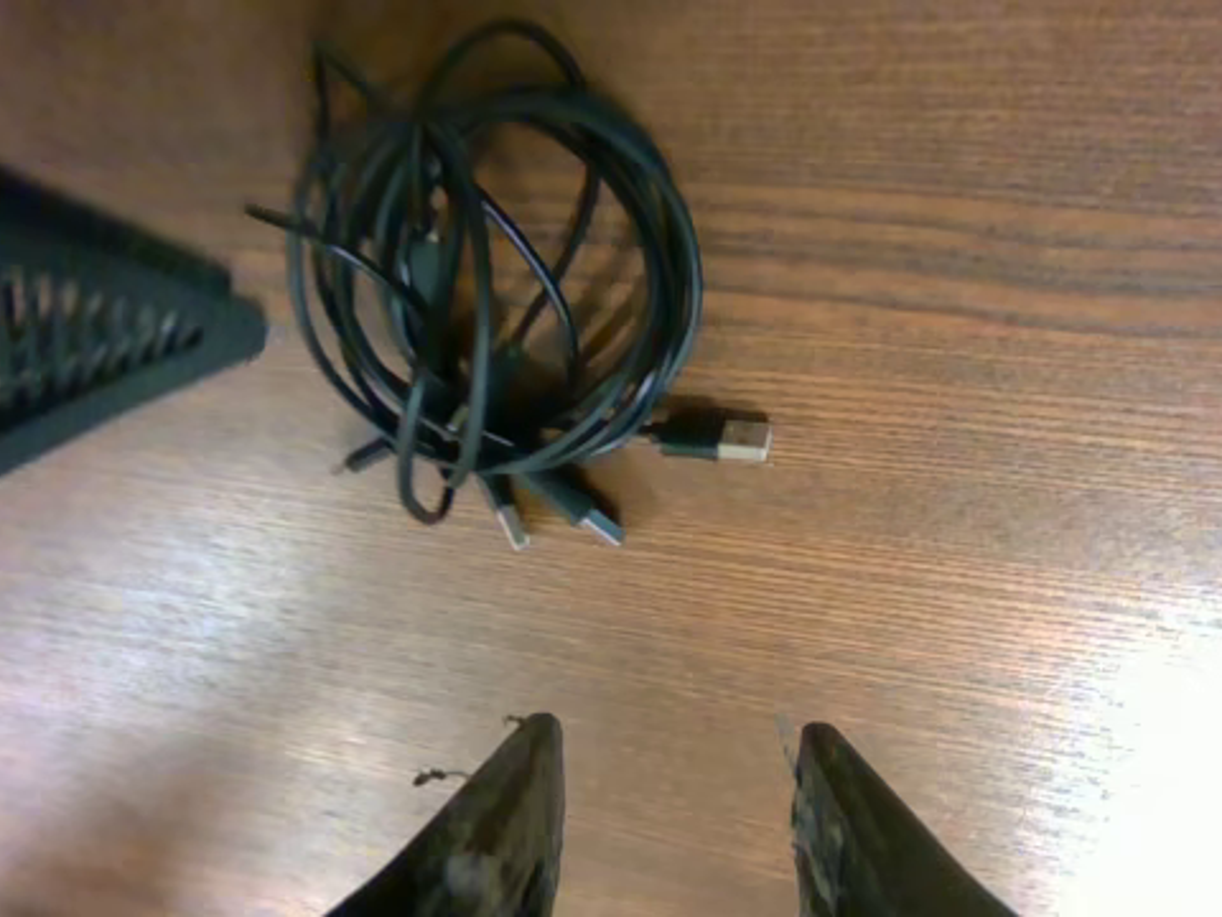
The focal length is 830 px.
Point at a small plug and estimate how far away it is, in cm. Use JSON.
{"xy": [696, 434], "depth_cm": 23.2}
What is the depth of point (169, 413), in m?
0.284
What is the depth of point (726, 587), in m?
0.245
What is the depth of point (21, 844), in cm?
36.5
